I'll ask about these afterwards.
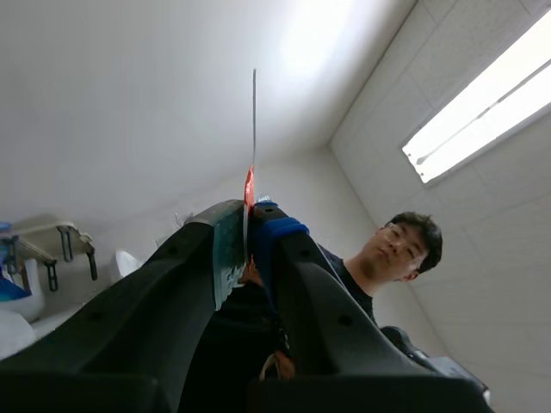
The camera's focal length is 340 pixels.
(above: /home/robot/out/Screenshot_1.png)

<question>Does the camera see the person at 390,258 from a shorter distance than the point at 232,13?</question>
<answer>yes</answer>
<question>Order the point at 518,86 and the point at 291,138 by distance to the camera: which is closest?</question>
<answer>Comparing the point at 518,86 and the point at 291,138, the smaller distance from the camera belongs to the point at 518,86.</answer>
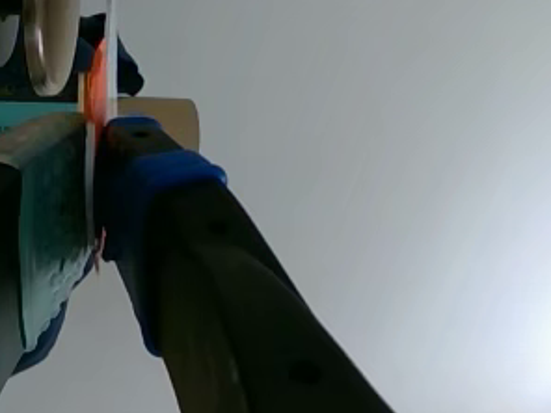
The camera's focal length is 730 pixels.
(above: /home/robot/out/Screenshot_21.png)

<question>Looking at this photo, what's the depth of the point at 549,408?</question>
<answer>The camera is separated from the point at 549,408 by 1.97 meters.</answer>
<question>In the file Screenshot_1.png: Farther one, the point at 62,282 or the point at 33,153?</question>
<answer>Depth comparison of the point at 62,282 and the point at 33,153: the farther is the point at 62,282.</answer>
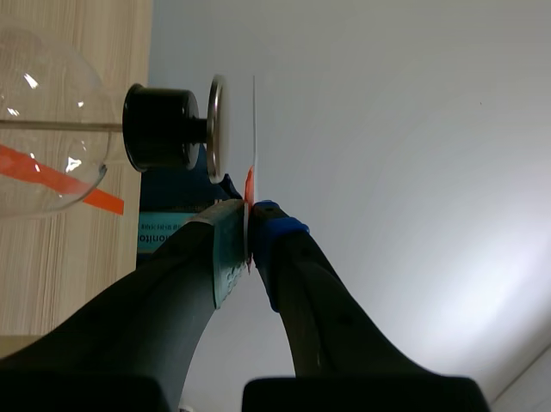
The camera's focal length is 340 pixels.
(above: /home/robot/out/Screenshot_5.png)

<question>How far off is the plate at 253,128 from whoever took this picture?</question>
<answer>The image puts the plate at 253,128 at a depth of 0.99 meters.</answer>
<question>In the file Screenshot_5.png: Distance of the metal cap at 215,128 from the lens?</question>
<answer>The camera sees the metal cap at 215,128 at a depth of 0.14 meters.</answer>
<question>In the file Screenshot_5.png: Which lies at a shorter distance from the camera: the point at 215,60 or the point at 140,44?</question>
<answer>Of the point at 215,60 and the point at 140,44, the shallower in depth is the point at 140,44.</answer>
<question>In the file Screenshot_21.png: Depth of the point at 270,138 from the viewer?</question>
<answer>From where the picture was taken, the point at 270,138 is about 1.24 meters away.</answer>
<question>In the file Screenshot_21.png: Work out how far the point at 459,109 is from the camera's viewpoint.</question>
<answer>The image puts the point at 459,109 at a depth of 1.22 meters.</answer>
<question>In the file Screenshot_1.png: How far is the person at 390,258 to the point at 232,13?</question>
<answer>In the real scene, the person at 390,258 and the point at 232,13 are separated by 0.97 meters, point to point.</answer>
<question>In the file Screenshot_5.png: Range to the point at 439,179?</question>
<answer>Looking through the camera, the point at 439,179 is about 1.11 meters away.</answer>
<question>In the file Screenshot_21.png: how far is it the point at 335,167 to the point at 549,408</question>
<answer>The distance of the point at 335,167 from the point at 549,408 is about 1.04 meters.</answer>
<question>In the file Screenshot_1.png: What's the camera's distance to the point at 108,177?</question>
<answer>The z-distance from the camera to the point at 108,177 is 1.80 meters.</answer>
